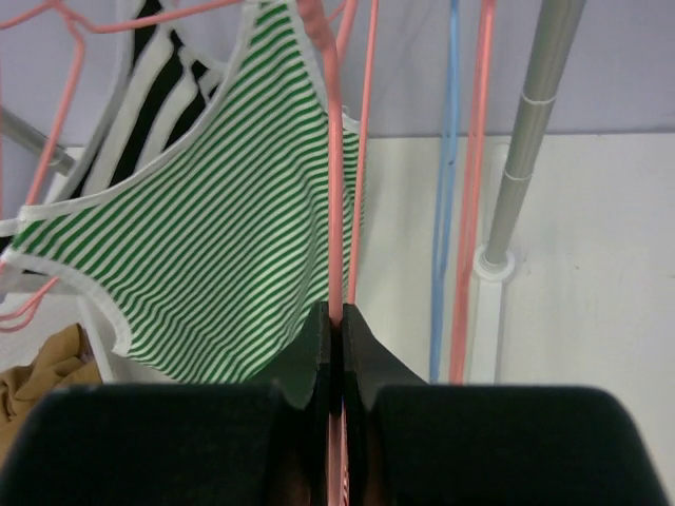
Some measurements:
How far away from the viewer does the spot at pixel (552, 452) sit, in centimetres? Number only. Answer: 3.0
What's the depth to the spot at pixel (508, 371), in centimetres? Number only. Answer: 52.2
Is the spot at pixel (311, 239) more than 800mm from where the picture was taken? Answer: no
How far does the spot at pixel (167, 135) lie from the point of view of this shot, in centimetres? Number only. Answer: 40.1
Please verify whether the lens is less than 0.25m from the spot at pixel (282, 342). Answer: no
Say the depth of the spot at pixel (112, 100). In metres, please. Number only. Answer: 0.358
